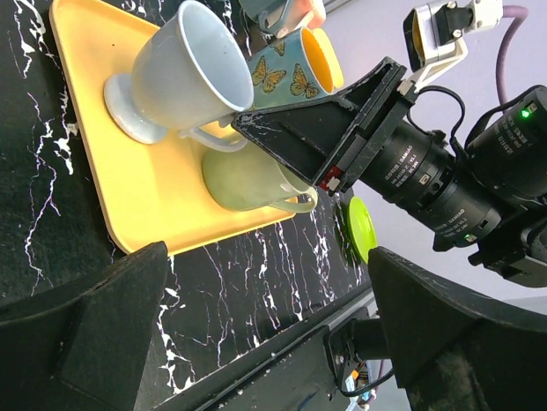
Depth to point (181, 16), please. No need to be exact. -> approximately 23cm
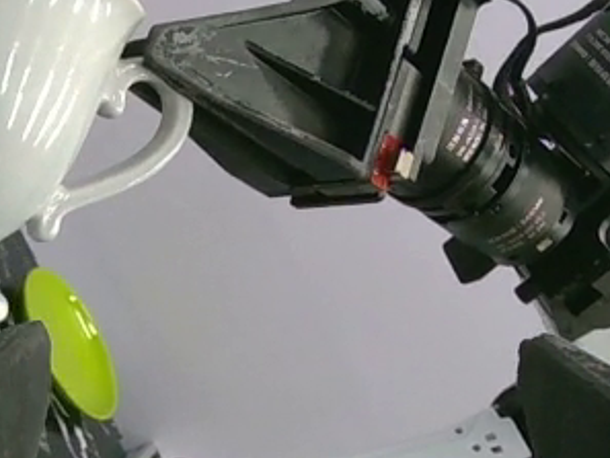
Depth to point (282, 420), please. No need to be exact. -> approximately 86cm
